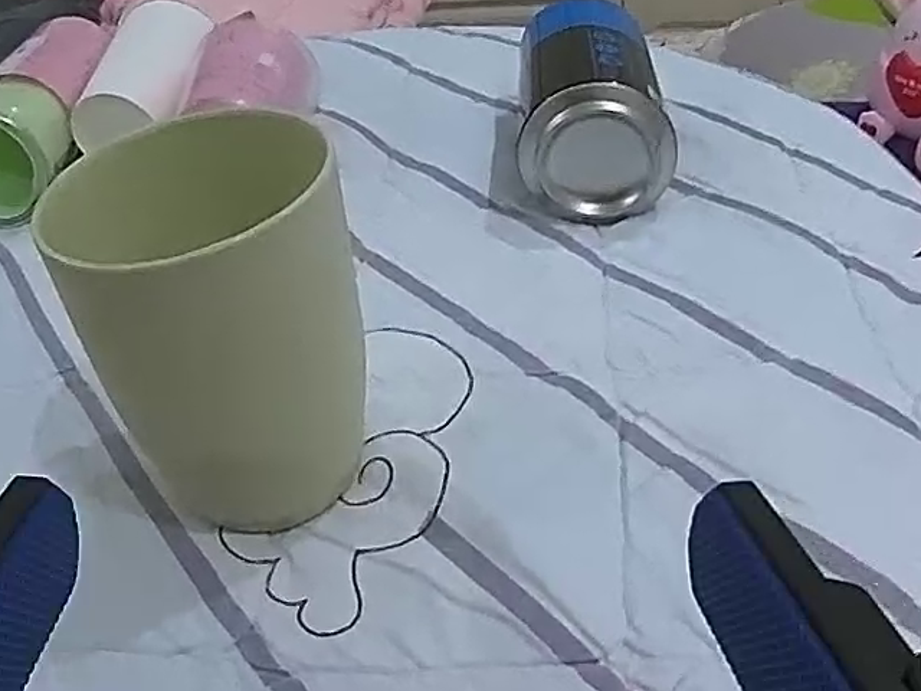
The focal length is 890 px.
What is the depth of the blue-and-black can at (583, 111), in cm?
35.4
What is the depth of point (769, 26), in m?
1.266
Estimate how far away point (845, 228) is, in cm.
32.8
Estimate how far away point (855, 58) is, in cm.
108.6
